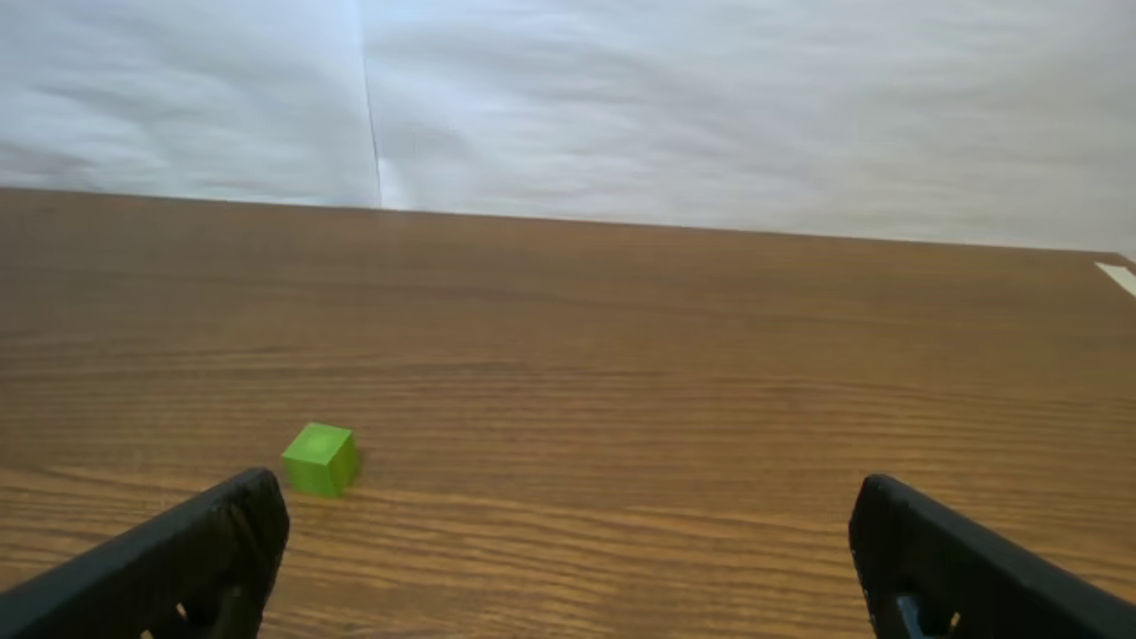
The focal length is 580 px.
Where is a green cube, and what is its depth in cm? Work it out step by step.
Location: (322, 455)
Edges: (285, 452), (358, 467)
Size in the image = √((358 - 285)² + (467 - 452)²) = 75 px
Actual size ≈ 3.9 cm
Depth = focal length · actual size / size in the image = 580 · 3.9 / 75 = 30.2 cm
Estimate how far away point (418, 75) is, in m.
0.56
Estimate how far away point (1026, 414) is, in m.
0.39
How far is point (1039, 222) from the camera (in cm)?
60.3
